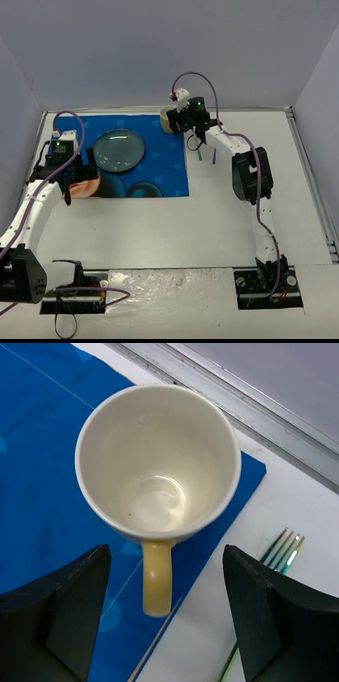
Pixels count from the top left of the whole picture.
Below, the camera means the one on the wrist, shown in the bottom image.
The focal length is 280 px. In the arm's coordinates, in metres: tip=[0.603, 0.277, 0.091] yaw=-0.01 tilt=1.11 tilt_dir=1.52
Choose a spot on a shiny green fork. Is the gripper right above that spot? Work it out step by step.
Shiny green fork: at (283, 550)
Going straight down, the gripper lands at: (165, 550)
Gap right in the picture ≈ 0.104 m
Gap up in the picture ≈ 0.008 m
Picture right, in the arm's axes = (cos(yaw), sin(yaw)) = (cos(-0.01), sin(-0.01)) = (1.000, -0.010)
Picture up, in the arm's axes = (-sin(yaw), cos(yaw)) = (0.010, 1.000)
Move = gap right × picture right + gap up × picture up = 0.104 × (1.000, -0.010) + 0.008 × (0.010, 1.000) = (0.104, 0.007) m
New position = tip + move = (0.603, 0.277) + (0.104, 0.007) = (0.707, 0.284) m
Length of the move = √(0.104² + 0.007²) = 0.104 m
Lined up (within 0.02 m)? 0.104 ≥ 0.02, so no
